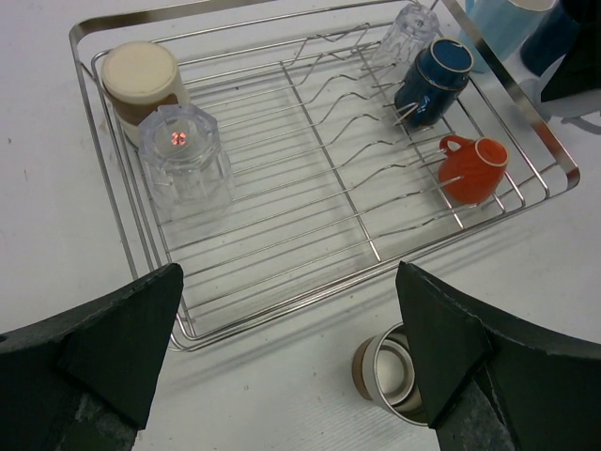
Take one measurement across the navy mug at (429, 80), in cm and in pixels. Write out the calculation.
Physical size ≈ 6.2 cm
Opposite edges: (411, 66), (454, 100)
Size in the image = √((454 - 411)² + (100 - 66)²) = 55 px
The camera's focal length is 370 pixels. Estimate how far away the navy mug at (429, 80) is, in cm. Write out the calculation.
Distance = focal length · physical size / size in the image = 370 · 6.2 / 55 = 41.7 cm
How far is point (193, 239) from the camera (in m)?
0.376
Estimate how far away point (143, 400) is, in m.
0.114
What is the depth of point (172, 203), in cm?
33.0
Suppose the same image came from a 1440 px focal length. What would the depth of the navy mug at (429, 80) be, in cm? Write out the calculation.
Distance = focal length · physical size / size in the image = 1440 · 6.2 / 55 = 162.3 cm
